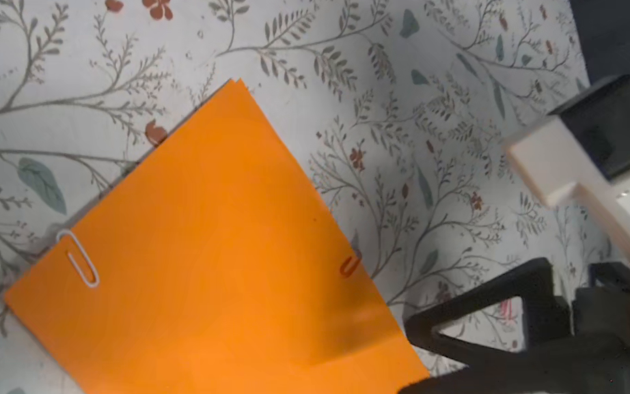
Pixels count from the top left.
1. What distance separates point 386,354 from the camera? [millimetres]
Somewhere near 273 millimetres.
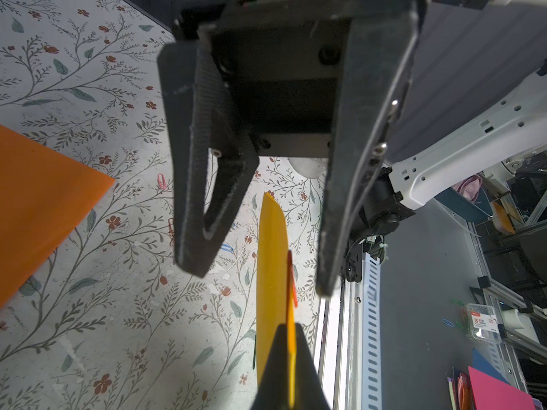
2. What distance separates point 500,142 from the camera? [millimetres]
Somewhere near 269 millimetres.
